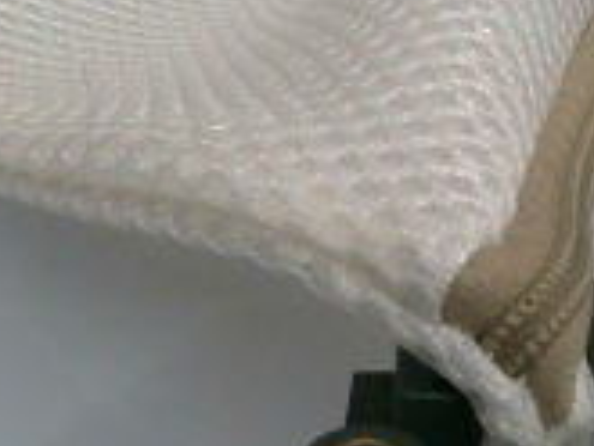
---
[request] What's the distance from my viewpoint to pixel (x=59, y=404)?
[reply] That's 123 millimeters.
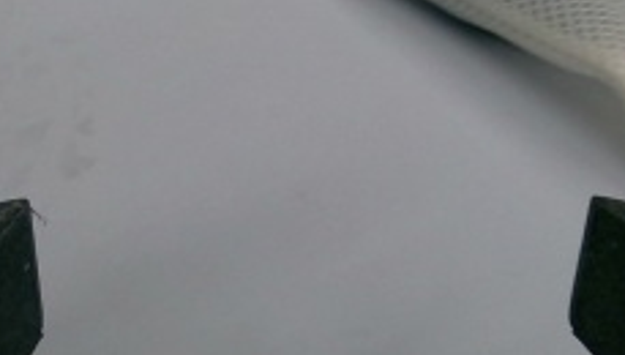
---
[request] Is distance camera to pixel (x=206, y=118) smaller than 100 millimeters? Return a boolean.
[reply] false
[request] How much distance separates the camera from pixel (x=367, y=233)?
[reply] It's roughly 188 millimeters from the lens.
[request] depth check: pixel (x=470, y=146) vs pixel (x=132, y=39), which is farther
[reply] Pixel (x=132, y=39) is more distant.
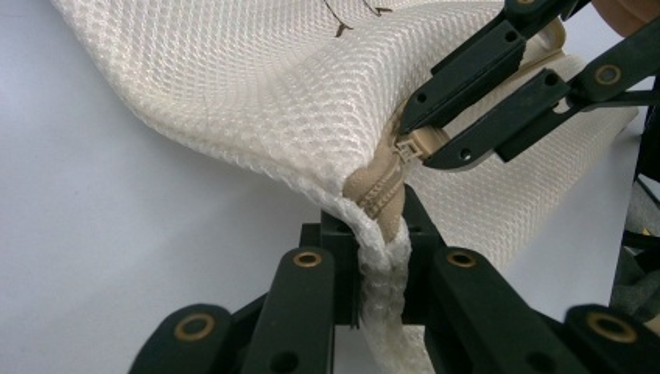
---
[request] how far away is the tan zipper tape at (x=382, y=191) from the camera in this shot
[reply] 74 millimeters from the camera.
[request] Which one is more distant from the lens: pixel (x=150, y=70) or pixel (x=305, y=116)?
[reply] Pixel (x=150, y=70).
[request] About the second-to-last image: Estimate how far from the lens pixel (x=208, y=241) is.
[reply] 185 millimeters from the camera.
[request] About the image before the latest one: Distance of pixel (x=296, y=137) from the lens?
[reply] Depth: 219 millimeters.
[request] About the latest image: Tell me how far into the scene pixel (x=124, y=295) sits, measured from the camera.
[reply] 98 millimeters, roughly.
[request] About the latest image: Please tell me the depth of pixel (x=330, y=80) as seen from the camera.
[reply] Its depth is about 100 millimeters.
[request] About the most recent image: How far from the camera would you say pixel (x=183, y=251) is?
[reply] Maybe 109 millimeters.
